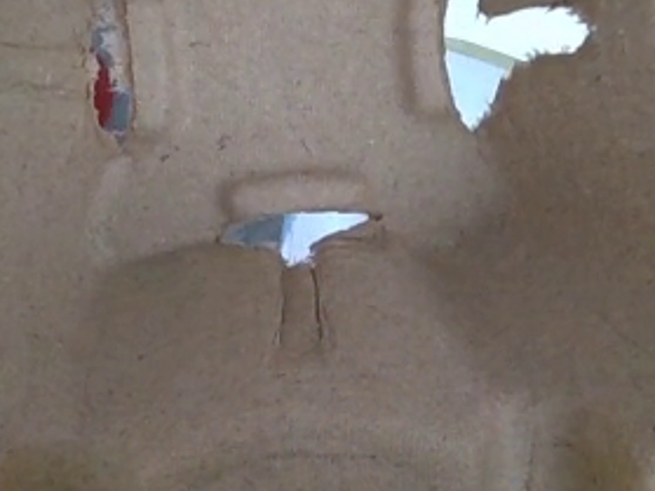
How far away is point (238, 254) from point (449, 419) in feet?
0.109

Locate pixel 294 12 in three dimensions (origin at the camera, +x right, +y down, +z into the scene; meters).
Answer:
(-0.004, -0.027, 0.107)

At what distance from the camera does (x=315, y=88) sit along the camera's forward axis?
0.358 ft

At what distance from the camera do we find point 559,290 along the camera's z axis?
0.095m

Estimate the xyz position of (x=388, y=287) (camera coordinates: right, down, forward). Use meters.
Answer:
(0.006, 0.004, 0.098)

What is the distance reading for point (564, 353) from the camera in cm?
9.3

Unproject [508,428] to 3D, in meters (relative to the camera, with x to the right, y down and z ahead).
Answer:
(0.017, 0.018, 0.090)

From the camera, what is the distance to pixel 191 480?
0.282 feet

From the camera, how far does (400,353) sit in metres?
0.092

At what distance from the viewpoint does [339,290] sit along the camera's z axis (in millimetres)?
98

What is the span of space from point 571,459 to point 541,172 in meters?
0.029

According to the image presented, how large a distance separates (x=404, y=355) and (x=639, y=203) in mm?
27

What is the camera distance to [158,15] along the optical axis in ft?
0.351

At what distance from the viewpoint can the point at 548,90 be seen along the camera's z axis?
0.094 metres

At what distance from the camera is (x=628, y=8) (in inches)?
3.23
